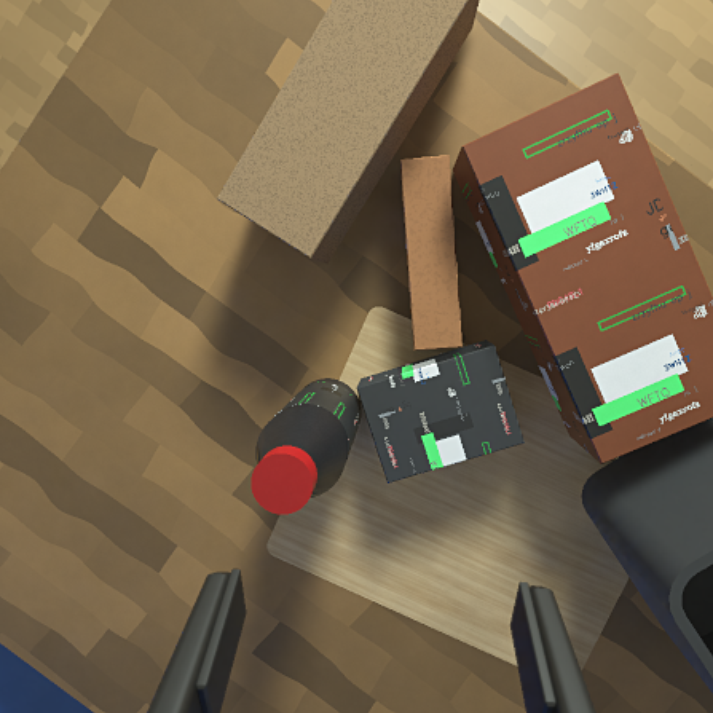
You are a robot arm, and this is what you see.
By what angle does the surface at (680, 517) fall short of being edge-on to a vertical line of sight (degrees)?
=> 0
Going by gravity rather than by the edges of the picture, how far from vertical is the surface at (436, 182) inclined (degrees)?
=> 90
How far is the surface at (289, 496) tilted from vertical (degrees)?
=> 90
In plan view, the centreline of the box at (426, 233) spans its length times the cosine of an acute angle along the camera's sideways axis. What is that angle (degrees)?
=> 85
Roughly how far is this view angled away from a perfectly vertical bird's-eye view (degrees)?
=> 9
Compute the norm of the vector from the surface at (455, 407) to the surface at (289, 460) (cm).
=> 15
